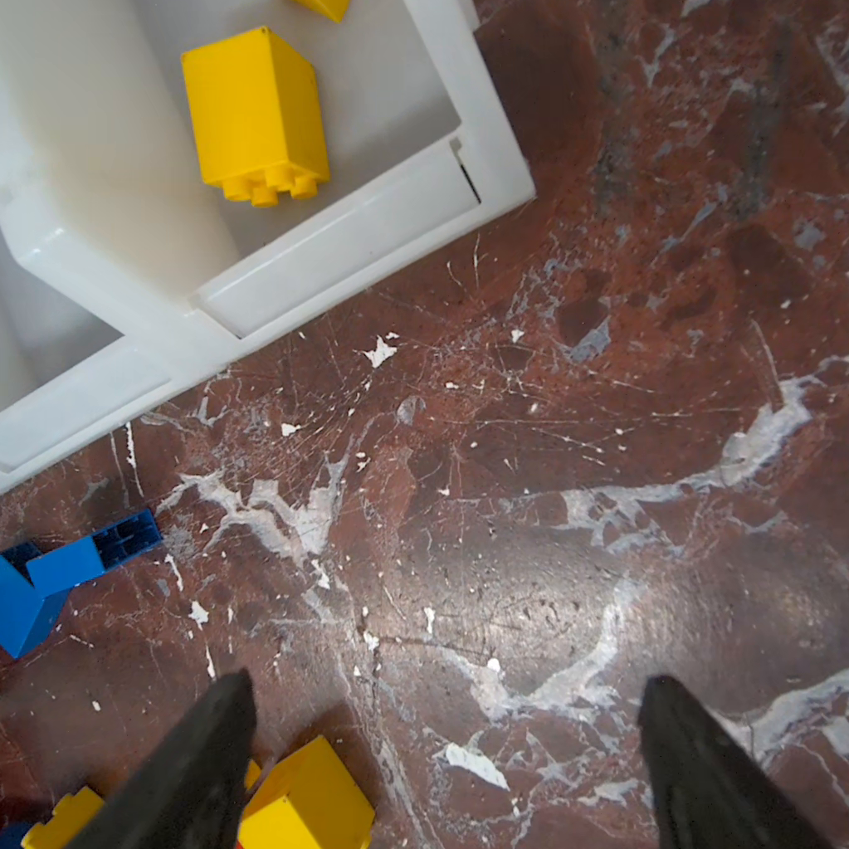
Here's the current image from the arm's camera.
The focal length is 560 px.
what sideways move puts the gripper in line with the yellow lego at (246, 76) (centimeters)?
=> left 5.8
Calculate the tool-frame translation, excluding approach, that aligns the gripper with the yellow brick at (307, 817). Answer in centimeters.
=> left 4.9, down 14.9
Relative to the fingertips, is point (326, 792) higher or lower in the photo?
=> lower
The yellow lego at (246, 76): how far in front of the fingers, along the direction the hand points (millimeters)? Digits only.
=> 134
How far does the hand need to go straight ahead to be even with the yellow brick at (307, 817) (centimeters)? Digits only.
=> 6.0
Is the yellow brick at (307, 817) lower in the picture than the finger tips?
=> yes
